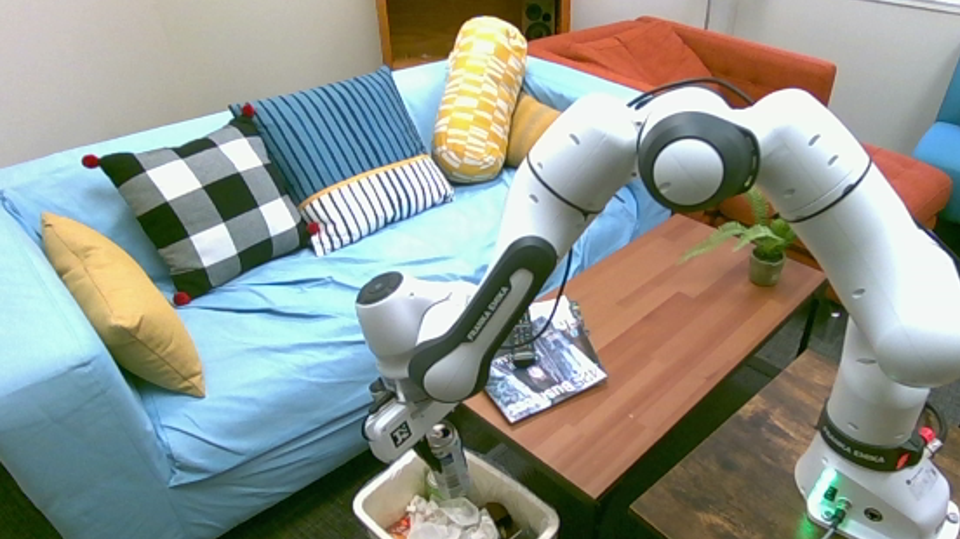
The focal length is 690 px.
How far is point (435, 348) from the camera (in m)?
0.829
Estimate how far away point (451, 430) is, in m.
1.082
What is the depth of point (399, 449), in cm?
99.1
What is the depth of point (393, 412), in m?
0.967
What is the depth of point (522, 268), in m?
0.787
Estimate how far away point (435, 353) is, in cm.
82.8
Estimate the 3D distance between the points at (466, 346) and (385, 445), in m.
0.247
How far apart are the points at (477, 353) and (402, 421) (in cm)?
22.8
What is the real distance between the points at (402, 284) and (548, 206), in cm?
24.2
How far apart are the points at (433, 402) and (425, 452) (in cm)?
8.6
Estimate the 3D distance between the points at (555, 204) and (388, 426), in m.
0.414
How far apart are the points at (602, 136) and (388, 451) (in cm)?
54.1
